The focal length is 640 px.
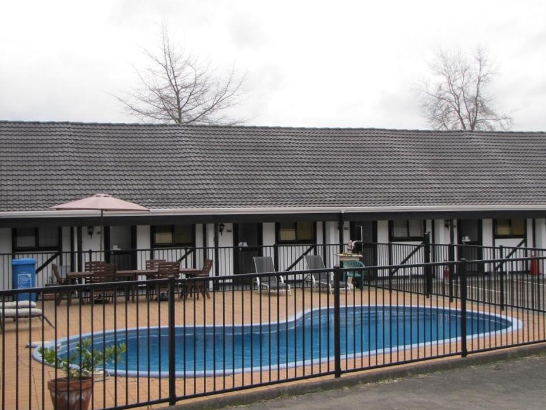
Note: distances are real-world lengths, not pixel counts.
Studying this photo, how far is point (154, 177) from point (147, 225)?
179cm

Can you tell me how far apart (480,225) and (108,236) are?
40.4ft

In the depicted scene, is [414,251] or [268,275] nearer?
[268,275]

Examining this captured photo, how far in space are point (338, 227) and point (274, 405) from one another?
44.9 feet

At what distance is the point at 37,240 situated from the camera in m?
17.7

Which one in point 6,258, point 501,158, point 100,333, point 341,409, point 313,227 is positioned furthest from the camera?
point 501,158

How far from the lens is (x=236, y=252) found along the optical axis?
19.3 meters

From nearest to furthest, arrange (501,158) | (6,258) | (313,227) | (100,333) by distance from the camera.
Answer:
(100,333), (6,258), (313,227), (501,158)

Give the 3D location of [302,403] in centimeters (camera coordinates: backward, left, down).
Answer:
(-672, -31, 208)

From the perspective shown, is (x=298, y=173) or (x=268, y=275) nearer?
(x=268, y=275)

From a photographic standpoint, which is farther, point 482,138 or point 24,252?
point 482,138

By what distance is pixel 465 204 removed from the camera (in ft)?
67.6

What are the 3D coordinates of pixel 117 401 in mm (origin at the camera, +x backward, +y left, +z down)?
(-6603, 1610, 2028)

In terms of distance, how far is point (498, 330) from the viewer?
34.4ft

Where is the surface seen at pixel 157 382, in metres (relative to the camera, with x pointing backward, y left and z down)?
(-7.47, 1.35, 2.07)

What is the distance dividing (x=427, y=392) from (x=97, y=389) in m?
3.73

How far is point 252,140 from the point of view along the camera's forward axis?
2302 cm

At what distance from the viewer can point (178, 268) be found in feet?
51.9

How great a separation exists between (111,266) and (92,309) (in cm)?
938

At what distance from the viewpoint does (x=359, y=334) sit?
11116mm

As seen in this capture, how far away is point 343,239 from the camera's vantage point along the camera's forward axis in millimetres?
19924

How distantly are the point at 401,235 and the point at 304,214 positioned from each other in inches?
157

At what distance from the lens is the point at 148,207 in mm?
17853
